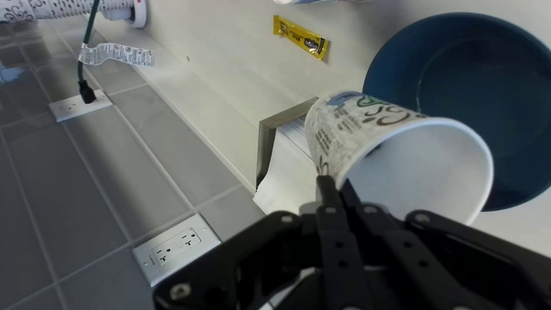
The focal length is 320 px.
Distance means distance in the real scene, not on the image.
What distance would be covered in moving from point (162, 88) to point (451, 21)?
0.75 m

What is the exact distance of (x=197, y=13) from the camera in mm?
696

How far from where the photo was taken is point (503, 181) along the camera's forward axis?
29.8cm

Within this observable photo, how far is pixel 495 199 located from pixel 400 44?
0.555 feet

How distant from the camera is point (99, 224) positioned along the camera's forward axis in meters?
0.56

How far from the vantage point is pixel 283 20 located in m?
0.48

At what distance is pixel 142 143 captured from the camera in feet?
2.35

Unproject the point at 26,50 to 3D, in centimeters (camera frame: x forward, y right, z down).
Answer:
(104.6, -83.3, -35.5)

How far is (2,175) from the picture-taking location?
2.120 ft

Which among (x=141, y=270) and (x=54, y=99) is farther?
(x=54, y=99)

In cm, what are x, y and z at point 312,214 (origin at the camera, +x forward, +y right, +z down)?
(13.4, 1.5, 2.4)

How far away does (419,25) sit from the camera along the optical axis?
0.27 meters

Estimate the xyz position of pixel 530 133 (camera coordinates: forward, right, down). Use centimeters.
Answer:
(28.6, 22.8, -2.1)

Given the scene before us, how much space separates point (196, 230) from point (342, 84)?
33.9cm

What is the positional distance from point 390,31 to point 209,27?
1.454ft

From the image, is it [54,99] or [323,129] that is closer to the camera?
[323,129]

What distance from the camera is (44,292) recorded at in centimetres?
47.3

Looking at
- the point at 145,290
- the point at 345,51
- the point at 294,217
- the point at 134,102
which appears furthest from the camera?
the point at 134,102

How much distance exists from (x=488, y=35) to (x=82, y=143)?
77.4cm

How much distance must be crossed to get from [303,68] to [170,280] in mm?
454

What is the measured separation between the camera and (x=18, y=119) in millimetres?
781

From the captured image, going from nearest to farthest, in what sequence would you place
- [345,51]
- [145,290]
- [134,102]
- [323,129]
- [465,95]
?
[323,129] → [465,95] → [345,51] → [145,290] → [134,102]

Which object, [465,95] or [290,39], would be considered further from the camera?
[290,39]
